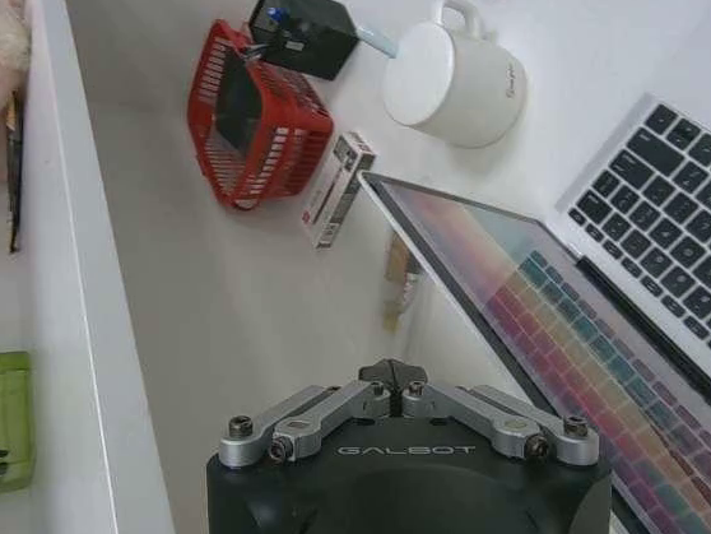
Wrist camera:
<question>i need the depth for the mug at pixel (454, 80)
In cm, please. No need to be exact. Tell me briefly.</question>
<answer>Its depth is about 39 centimetres.</answer>
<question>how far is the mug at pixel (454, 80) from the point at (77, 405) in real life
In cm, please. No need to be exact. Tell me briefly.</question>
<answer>Estimated: 33 centimetres.</answer>
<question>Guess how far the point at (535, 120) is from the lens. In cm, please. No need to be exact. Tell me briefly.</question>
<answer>43 centimetres.</answer>
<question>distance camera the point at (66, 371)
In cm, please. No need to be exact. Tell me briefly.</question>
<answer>Looks like 24 centimetres.</answer>
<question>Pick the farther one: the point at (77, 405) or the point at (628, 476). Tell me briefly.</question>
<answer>The point at (77, 405) is further away.</answer>
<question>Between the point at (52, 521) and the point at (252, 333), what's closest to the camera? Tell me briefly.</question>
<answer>That would be the point at (52, 521).</answer>
